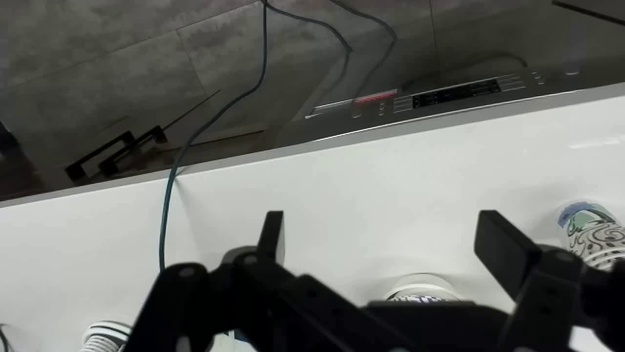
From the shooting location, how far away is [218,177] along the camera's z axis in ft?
1.942

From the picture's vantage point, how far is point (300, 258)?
647mm

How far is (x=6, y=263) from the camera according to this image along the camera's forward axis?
90.7 centimetres

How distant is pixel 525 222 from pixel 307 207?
0.317 m

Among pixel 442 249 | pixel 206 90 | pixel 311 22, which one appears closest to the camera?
pixel 442 249

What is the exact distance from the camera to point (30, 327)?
1.078m

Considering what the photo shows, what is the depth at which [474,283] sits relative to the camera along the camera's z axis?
0.581 metres

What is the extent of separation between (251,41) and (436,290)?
3.734 feet

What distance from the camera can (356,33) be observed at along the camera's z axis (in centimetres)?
124.7

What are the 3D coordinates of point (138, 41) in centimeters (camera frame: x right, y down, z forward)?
(-72.4, -56.0, 146.7)

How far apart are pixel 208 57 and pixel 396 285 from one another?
119.6 centimetres

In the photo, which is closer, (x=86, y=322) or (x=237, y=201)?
(x=237, y=201)

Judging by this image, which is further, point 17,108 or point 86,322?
point 17,108

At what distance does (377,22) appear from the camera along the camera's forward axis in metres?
1.213

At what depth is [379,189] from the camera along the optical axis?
53.1 cm

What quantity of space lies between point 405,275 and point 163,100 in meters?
1.370

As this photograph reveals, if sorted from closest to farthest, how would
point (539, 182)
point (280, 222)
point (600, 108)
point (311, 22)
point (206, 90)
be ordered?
point (280, 222)
point (600, 108)
point (539, 182)
point (311, 22)
point (206, 90)

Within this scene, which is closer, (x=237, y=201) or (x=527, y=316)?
(x=527, y=316)

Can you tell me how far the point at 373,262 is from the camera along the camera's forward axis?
0.610 metres

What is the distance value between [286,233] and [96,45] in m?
1.418

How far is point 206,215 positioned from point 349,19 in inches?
35.53

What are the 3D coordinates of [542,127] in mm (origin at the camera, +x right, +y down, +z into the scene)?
(273, -61, 432)

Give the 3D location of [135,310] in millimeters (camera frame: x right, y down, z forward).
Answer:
(-443, 324, 880)
